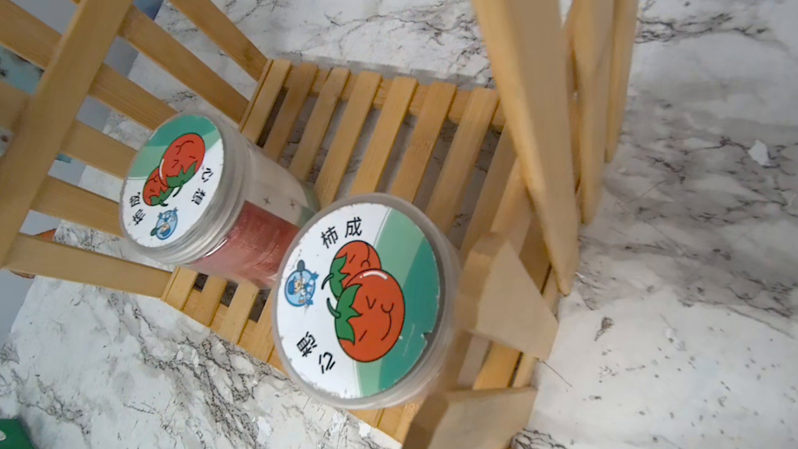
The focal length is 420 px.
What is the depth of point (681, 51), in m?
0.252
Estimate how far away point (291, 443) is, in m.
0.285
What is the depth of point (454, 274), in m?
0.158
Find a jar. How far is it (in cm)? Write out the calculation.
Location: (215, 208)
Opposite edges: (176, 265), (251, 142)
Size in pixels = sqrt((251 - 176)^2 + (265 - 142)^2) = 144 px
Real size ≈ 7.1 cm
Depth = focal length * real size / size in pixels = 420 * 7.1 / 144 = 20.7 cm
